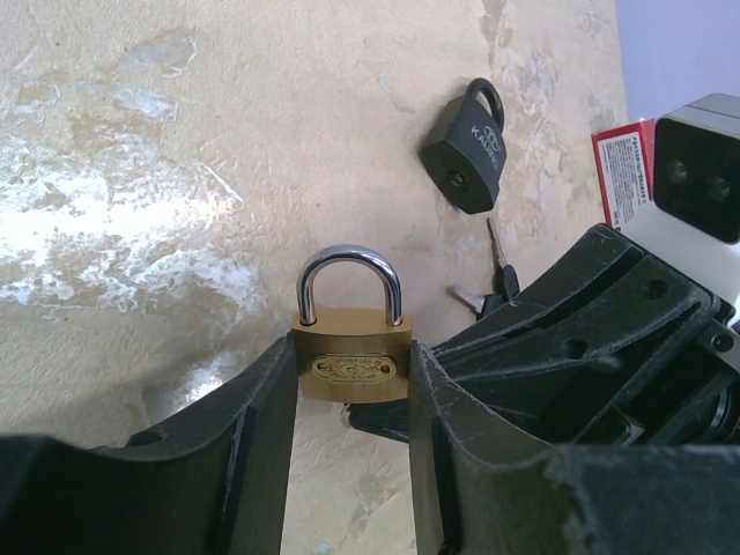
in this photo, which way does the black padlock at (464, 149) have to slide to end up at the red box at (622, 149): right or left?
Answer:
Right
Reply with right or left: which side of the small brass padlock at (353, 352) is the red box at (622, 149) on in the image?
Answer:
Right
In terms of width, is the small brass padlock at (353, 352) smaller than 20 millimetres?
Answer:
No
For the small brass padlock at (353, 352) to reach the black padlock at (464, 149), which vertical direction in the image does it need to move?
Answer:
Up
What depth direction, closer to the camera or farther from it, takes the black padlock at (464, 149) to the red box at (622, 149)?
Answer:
Farther
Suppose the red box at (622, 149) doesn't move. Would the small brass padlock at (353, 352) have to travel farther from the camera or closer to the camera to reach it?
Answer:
Farther
